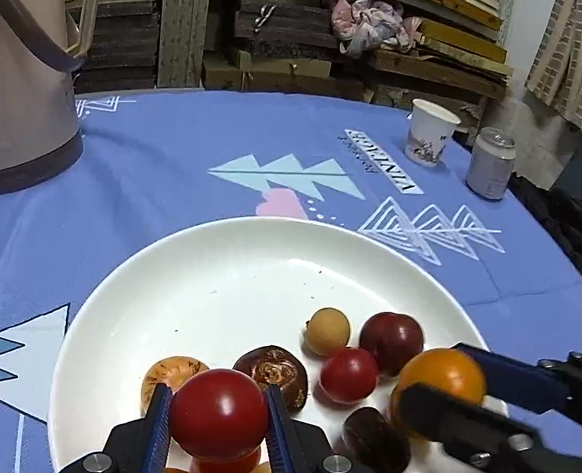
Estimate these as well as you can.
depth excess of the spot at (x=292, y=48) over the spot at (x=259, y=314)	1028 millimeters
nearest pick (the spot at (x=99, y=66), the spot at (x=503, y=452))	the spot at (x=503, y=452)
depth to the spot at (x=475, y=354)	141 millimeters
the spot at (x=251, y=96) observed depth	599 millimeters
